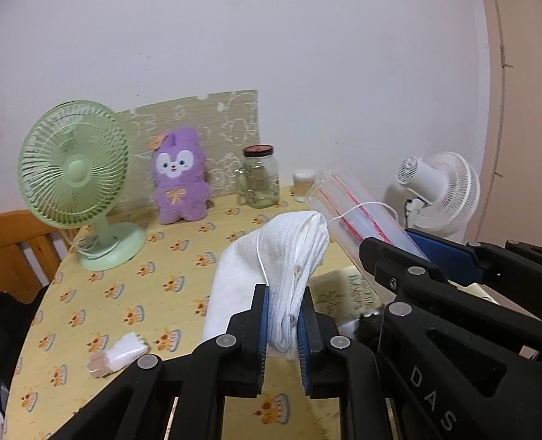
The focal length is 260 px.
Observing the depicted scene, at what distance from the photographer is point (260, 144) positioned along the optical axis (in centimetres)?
66.0

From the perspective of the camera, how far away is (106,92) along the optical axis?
0.48m

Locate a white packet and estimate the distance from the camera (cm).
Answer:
(119, 355), 24.4 cm

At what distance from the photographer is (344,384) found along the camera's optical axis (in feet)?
0.20

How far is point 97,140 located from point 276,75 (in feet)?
1.51

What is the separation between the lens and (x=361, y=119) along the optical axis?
0.70 metres

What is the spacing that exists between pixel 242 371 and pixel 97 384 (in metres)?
0.30

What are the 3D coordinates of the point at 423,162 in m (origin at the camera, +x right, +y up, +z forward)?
(0.437, 0.169, 0.630)

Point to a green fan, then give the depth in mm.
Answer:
(74, 169), 300 mm

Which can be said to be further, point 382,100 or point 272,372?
point 382,100

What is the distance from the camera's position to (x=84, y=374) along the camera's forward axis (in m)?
0.22

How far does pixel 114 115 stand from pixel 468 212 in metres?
0.87

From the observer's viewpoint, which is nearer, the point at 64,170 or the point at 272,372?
the point at 272,372

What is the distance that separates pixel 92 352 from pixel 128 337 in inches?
2.97

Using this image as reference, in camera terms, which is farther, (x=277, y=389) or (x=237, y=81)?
(x=237, y=81)

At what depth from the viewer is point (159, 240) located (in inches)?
20.18

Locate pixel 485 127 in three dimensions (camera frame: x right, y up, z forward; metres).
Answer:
(0.990, 0.439, 0.811)

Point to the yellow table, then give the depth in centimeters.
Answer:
(132, 280), 39.8 centimeters

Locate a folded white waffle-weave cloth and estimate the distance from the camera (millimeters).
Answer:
(276, 260), 116 millimeters

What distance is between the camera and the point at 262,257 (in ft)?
0.41

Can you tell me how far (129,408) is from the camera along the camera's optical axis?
4.5 cm
